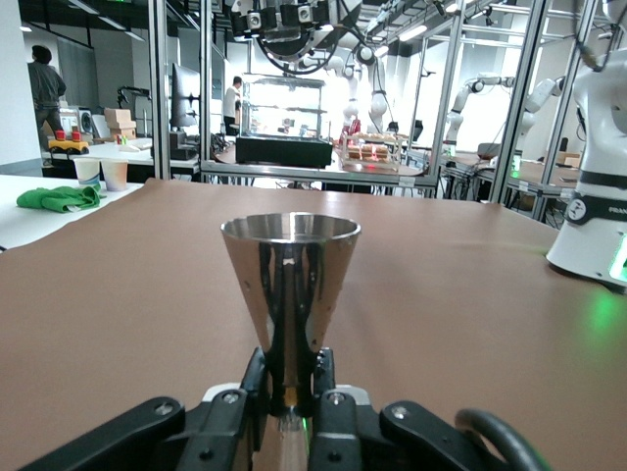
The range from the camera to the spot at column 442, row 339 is 45.1 centimetres.
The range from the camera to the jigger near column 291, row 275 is 11.9 centimetres.
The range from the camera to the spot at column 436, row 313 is 51.4 centimetres.
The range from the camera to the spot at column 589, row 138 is 67.8 centimetres.
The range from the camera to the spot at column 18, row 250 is 60.7 centimetres.
